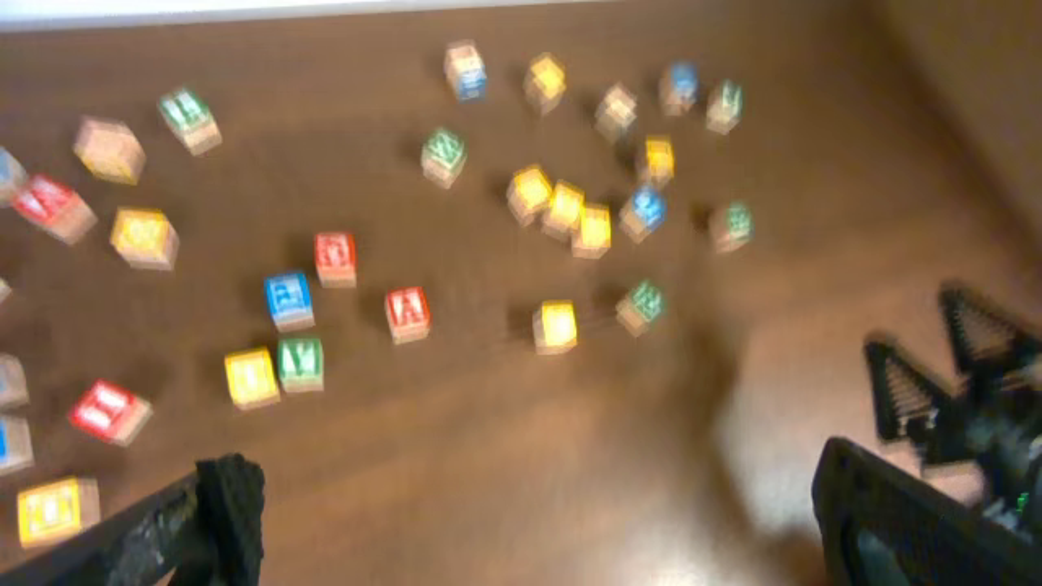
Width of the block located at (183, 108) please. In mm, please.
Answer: 33
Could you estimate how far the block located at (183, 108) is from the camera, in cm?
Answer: 44.9
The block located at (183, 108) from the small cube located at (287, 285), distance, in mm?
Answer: 186
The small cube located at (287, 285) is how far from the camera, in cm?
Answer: 42.2
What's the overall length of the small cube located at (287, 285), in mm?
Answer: 47
